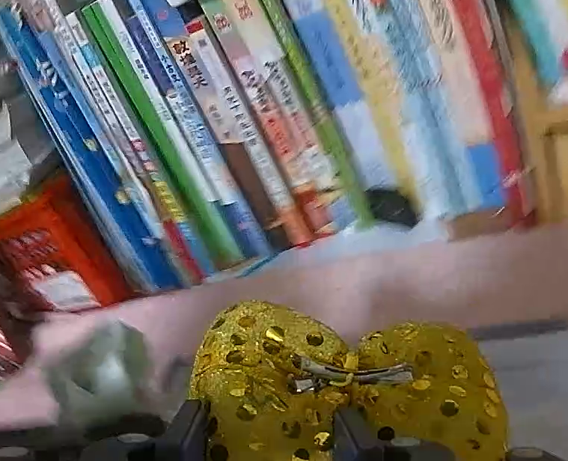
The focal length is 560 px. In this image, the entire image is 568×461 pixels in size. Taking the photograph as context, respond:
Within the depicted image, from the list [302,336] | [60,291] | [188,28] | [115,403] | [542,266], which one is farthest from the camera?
[60,291]

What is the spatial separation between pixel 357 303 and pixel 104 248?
9.42 inches

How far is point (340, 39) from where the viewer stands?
381 millimetres

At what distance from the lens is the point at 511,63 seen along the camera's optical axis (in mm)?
320

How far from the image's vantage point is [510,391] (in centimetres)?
26.9

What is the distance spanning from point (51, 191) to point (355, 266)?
253mm

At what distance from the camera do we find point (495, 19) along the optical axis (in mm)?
316

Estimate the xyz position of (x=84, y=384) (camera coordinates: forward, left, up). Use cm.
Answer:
(19.8, 7.6, -5.8)

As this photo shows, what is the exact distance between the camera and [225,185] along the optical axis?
0.456 m

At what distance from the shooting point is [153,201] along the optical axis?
1.478 ft

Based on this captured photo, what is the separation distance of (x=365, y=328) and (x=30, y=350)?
338 millimetres

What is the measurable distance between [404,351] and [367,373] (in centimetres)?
1.7

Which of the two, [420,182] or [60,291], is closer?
[420,182]

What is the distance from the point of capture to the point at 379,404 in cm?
13.6

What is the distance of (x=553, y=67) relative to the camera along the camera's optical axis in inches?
13.22

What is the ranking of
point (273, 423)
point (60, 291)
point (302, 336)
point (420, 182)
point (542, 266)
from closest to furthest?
point (273, 423) < point (302, 336) < point (542, 266) < point (420, 182) < point (60, 291)

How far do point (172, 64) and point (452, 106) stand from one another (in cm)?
20.2

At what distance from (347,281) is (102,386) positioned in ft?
0.795

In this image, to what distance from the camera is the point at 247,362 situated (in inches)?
5.79

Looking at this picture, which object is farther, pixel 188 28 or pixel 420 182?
pixel 420 182

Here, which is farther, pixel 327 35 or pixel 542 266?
pixel 327 35

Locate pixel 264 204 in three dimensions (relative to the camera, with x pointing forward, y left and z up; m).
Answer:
(0.462, 0.016, 0.021)

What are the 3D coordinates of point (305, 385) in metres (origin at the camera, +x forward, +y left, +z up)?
(0.140, -0.006, -0.040)
